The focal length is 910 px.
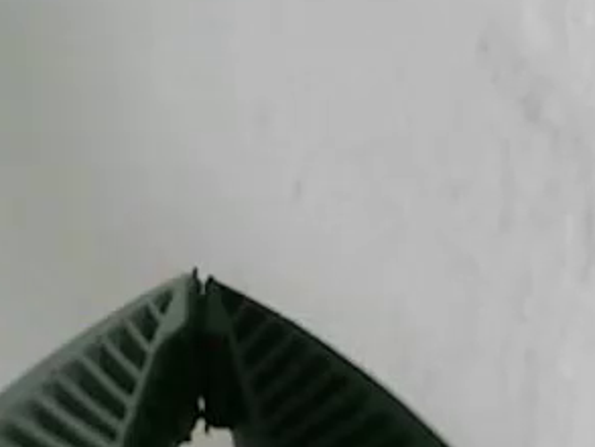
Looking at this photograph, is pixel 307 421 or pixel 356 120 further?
pixel 356 120

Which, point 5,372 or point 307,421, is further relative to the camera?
point 5,372

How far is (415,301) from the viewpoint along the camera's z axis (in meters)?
0.31

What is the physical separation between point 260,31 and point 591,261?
0.13 meters

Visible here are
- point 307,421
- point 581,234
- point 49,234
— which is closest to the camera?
point 307,421

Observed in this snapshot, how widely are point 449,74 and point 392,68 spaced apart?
0.02 meters

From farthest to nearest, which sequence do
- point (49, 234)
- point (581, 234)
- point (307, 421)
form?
point (49, 234) → point (581, 234) → point (307, 421)

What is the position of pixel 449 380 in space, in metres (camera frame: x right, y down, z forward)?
(0.049, 0.050, 0.304)

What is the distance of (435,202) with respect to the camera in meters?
0.30

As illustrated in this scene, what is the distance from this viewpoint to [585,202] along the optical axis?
292mm

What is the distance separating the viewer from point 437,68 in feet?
0.99

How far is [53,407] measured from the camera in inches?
4.10

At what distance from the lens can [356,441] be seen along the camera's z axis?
10.3cm

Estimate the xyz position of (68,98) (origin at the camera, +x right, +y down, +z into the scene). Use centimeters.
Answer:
(-8.6, -4.6, 33.6)

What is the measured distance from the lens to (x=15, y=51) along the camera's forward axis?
341 millimetres

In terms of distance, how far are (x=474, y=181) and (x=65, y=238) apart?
0.15 m

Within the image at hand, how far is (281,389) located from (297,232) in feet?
0.67

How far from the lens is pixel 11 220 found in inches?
13.48

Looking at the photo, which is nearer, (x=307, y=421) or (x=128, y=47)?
(x=307, y=421)

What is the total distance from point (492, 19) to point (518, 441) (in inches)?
5.27

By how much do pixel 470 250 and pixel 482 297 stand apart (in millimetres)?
15

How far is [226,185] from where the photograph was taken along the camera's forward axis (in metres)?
0.32

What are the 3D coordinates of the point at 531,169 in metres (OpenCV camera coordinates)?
(0.074, -0.017, 0.295)
